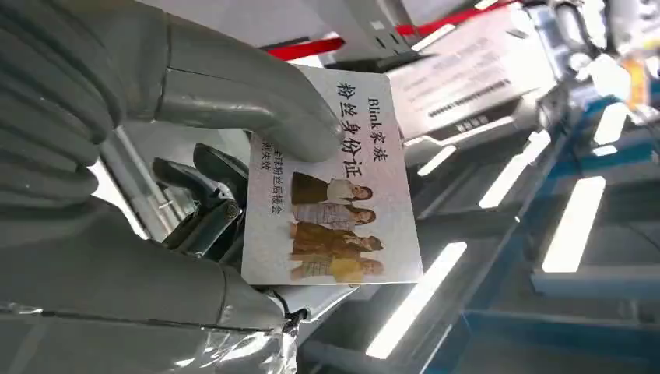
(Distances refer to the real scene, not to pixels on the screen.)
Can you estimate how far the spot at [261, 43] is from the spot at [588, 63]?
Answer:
I'd say 105.3 inches.
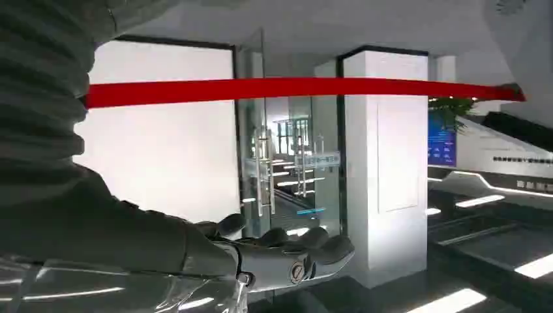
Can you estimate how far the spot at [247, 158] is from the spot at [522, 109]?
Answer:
I'd say 95.0 inches.
